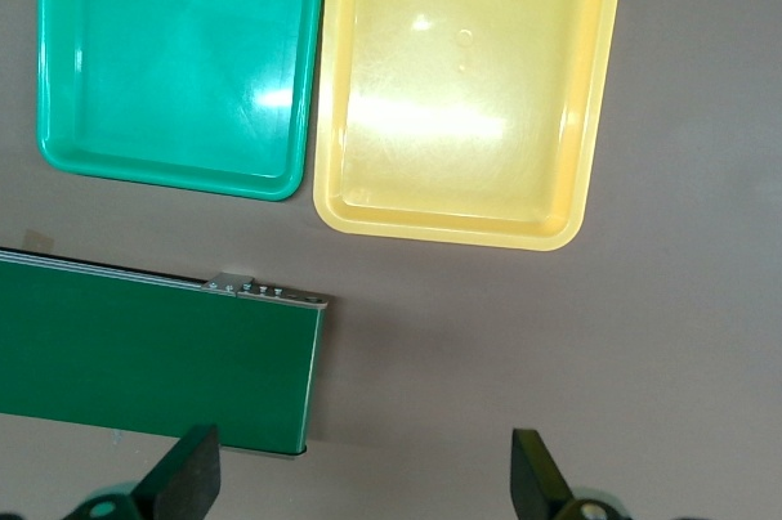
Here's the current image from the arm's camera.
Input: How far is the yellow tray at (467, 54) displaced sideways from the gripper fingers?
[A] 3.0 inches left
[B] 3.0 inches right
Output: [B]
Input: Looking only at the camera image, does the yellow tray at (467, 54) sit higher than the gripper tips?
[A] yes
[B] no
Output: [A]
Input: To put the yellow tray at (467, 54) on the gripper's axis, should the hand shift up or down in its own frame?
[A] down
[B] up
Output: [B]
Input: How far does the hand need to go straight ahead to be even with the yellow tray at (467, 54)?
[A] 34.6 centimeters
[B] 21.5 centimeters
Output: [A]
